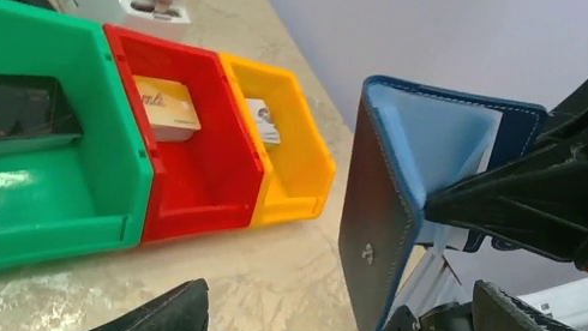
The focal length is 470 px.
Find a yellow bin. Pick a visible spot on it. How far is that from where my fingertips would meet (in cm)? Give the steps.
Where the fingertips would meet: pixel (338, 291), depth ≈ 14.8 cm
Yellow bin: pixel (299, 167), depth ≈ 57.9 cm
Forward = object depth - fingertip depth = 57.9 - 14.8 = 43.1 cm
Right of the fingertips ≈ -7.2 cm
Down from the fingertips ≈ -8.2 cm
Distance = √(forward² + right² + down²) = √(43.1² + (-7.2)² + (-8.2)²) = 44.5 cm
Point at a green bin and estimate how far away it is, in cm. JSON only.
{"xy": [66, 200], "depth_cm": 37.5}
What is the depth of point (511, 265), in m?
0.808
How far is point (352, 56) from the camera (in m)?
0.771
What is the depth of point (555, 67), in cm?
66.3
